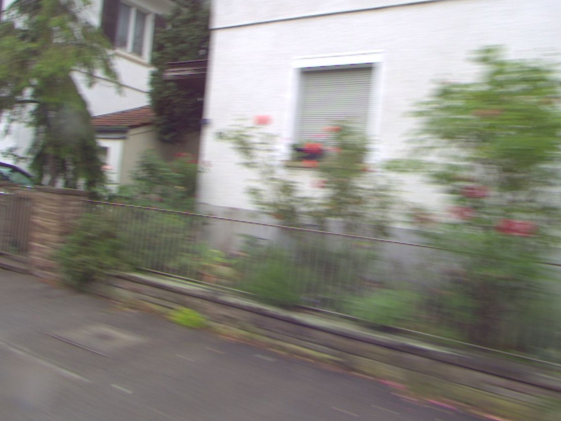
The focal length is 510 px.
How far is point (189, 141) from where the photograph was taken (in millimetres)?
14139

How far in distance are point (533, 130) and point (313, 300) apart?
8.28ft

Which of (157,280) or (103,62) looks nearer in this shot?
(157,280)

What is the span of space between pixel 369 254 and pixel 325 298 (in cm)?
59

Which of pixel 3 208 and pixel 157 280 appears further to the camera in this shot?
pixel 3 208

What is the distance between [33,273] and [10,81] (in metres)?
2.98

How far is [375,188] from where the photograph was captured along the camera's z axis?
6.27m

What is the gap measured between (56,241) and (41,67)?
2.46 metres

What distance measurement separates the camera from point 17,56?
7.66 m

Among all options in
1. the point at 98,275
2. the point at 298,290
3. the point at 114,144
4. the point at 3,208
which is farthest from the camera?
the point at 114,144

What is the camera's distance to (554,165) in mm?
3184

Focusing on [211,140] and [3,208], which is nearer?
[3,208]

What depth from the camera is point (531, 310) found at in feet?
13.8

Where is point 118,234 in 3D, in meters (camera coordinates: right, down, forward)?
(-1.99, 0.29, 6.45)

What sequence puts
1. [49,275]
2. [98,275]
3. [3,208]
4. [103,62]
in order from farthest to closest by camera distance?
[103,62] → [3,208] → [49,275] → [98,275]

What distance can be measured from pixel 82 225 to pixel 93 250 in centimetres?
35

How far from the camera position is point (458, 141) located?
4475 mm

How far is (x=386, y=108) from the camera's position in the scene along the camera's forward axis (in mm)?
7417

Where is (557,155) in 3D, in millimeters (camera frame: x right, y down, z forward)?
(1923, -371, 3406)

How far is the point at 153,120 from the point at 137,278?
730 cm

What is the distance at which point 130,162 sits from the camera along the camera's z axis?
12659 millimetres

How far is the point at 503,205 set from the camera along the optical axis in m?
5.39

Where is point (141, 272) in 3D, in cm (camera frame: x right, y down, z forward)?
(-164, 72, 621)
